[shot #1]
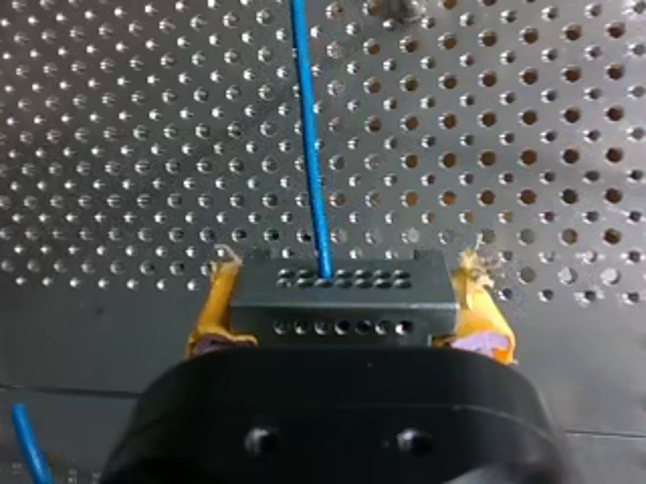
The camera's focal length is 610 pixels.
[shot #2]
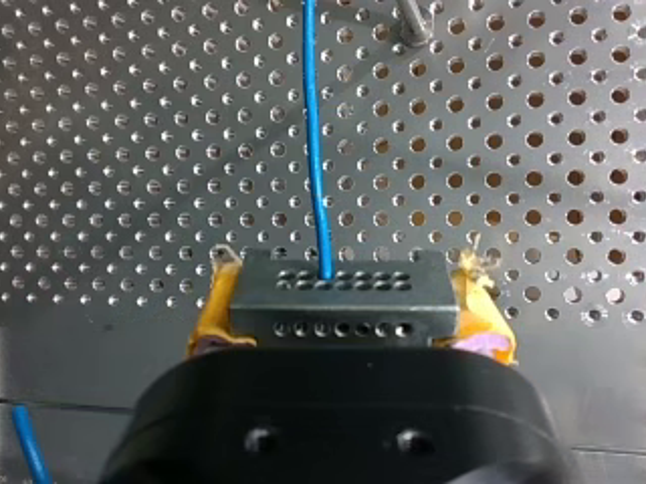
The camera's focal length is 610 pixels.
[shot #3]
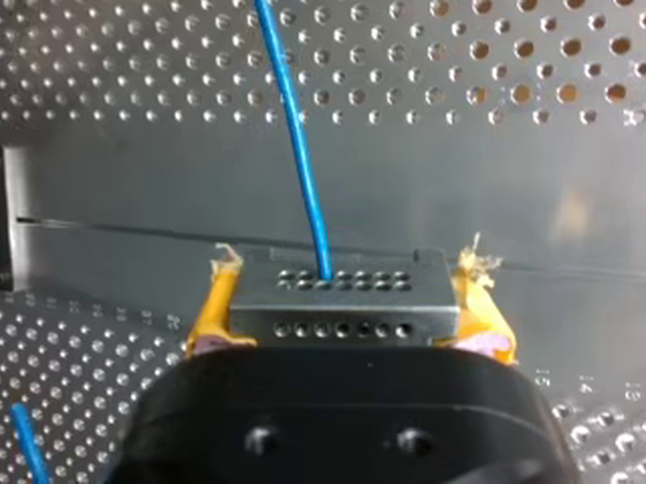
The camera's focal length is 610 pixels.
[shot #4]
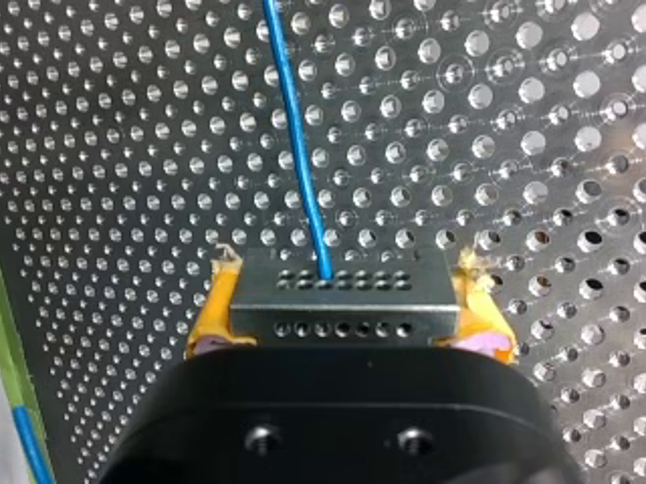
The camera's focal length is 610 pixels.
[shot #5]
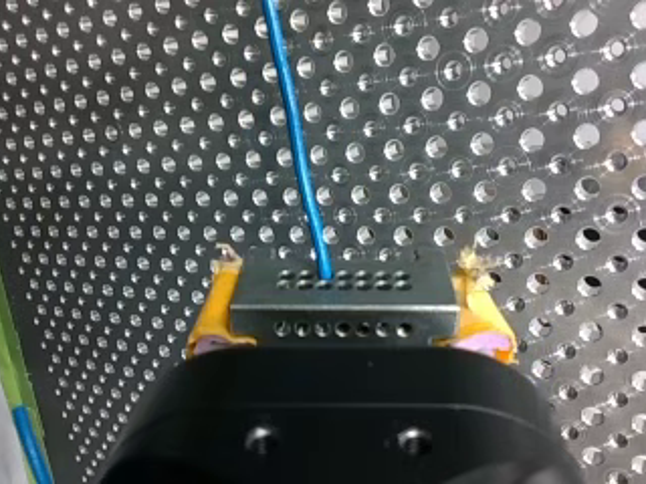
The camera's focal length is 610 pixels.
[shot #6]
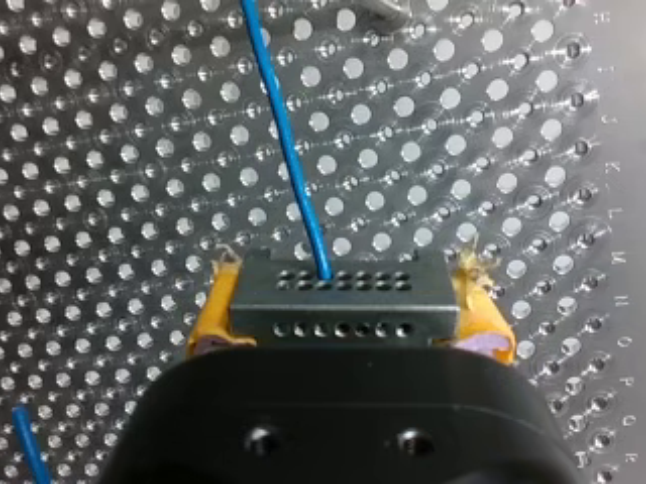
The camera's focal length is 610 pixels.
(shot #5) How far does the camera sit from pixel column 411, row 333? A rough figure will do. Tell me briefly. Approximately 0.11 meters.
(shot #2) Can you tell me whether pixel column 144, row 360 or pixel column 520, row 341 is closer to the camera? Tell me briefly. pixel column 520, row 341
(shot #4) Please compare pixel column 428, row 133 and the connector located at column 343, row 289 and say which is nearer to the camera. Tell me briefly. The closer one is the connector located at column 343, row 289.
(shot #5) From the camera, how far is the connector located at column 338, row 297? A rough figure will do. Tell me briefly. Depth: 0.11 meters.
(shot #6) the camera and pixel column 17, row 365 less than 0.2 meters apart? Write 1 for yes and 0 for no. 0
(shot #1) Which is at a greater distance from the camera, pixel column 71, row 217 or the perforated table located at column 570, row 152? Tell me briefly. Pixel column 71, row 217 is further away.
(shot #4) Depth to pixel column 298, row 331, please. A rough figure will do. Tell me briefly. The depth is 0.11 meters.
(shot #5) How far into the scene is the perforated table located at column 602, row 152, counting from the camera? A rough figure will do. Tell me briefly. It's roughly 0.23 meters from the lens.
